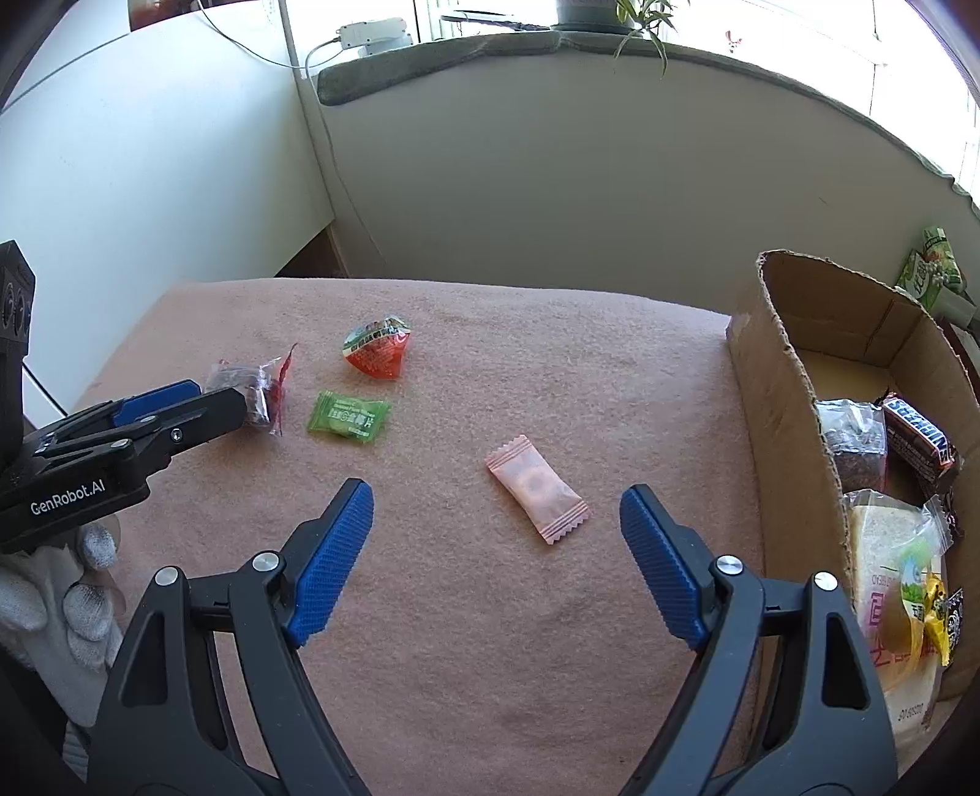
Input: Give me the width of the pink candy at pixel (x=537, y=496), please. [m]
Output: ~0.020 metres.
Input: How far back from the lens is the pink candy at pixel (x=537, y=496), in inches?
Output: ~5.9 inches.
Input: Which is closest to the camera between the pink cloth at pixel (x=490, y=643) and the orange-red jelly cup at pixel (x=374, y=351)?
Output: The pink cloth.
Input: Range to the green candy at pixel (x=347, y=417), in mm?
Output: ~183 millimetres.
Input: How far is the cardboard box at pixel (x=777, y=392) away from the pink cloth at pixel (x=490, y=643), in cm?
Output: ~14.6 centimetres.
